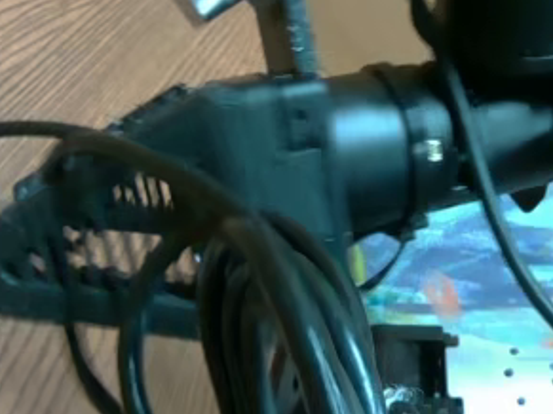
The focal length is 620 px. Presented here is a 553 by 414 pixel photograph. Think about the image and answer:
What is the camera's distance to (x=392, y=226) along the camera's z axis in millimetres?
223

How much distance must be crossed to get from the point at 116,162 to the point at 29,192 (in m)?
0.026

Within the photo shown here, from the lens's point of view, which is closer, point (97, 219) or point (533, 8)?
point (97, 219)

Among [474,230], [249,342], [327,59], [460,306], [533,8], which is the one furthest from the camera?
[460,306]

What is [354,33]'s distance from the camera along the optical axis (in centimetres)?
81.4

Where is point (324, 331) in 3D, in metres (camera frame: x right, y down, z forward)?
(0.006, 0.016, 0.078)

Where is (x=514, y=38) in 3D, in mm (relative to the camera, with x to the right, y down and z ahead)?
(77, -55, 191)

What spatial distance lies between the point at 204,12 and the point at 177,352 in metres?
0.322

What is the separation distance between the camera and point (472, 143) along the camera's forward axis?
204 mm

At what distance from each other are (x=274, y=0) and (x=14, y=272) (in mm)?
109

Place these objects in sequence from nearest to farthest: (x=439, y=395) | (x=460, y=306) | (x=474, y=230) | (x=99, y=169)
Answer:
(x=99, y=169) < (x=439, y=395) < (x=474, y=230) < (x=460, y=306)

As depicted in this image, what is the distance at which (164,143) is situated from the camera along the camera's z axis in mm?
155

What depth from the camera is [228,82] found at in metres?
0.159

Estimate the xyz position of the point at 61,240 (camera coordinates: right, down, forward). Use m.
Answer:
(-0.053, 0.008, 0.165)

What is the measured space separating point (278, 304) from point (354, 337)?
11 mm

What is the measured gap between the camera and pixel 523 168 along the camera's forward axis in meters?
0.218

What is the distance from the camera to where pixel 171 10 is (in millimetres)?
703

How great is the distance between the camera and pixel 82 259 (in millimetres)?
169

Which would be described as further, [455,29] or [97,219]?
[455,29]

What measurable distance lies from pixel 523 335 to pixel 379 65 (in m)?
1.001

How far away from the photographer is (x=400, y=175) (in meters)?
0.206

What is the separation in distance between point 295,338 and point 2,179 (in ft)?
1.402
